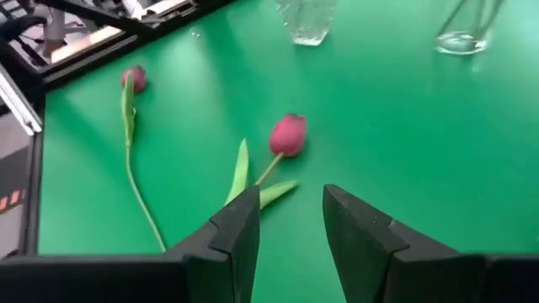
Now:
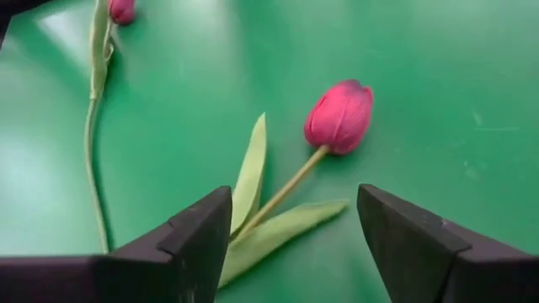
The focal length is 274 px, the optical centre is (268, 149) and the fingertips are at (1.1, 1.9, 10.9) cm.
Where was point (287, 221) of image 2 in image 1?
[264, 194]
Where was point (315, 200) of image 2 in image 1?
[280, 183]
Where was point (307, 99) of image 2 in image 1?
[270, 126]
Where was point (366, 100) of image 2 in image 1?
[302, 124]
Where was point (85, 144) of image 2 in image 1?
[129, 175]
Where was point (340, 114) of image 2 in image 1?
[288, 133]
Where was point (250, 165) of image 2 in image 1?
[240, 168]
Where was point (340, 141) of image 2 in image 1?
[289, 149]
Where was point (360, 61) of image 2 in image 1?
[300, 101]
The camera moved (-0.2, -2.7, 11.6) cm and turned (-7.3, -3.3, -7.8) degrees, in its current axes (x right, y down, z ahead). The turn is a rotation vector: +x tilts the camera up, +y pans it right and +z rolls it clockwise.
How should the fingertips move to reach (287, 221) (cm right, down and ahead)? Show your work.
Same point in image 1: (264, 194)
Lens distortion: small
Corrected for the turn = (264, 194) rotated by (7.3, 3.3, 7.8) degrees = (276, 159)
Parallax in y = 159 - 221 = -62 px
Pixels from centre = 159 - 149 = 10 px
Depth = (focal length * move down - pixels from centre * move ahead) / parallax = (274 * (-2.7) - 10 * 11.6) / (-62) = (-739.8 - 116) / (-62) = -855.8 / (-62) = 13.8 cm
Right of the camera = (x - centre x) * depth / focal length = (287 - 268) * 13.8 / 274 = 1.0 cm
Down from the camera = (y - centre y) * depth / focal length = (221 - 149) * 13.8 / 274 = 3.6 cm
From the fingertips = (right, down, depth) - fingertips = (1.0, 3.6, 13.8) - (1.1, 1.9, 10.9) = (-0.1, 1.7, 2.9) cm
Between the fingers? no
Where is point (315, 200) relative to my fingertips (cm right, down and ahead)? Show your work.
Same point in image 1: (280, 183)
Lens distortion: small
Corrected for the turn = (280, 183) rotated by (7.3, 3.3, 7.8) degrees = (293, 150)
Parallax in y = 150 - 200 = -50 px
Pixels from centre = 150 - 149 = 1 px
Depth = (focal length * move down - pixels from centre * move ahead) / parallax = (274 * (-2.7) - 1 * 11.6) / (-50) = (-739.8 - 11.6) / (-50) = -751.4 / (-50) = 15.0 cm
Right of the camera = (x - centre x) * depth / focal length = (315 - 268) * 15.0 / 274 = 2.6 cm
Down from the camera = (y - centre y) * depth / focal length = (200 - 149) * 15.0 / 274 = 2.8 cm
From the fingertips = (right, down, depth) - fingertips = (2.6, 2.8, 15.0) - (1.1, 1.9, 10.9) = (1.5, 0.9, 4.1) cm
Between the fingers? no
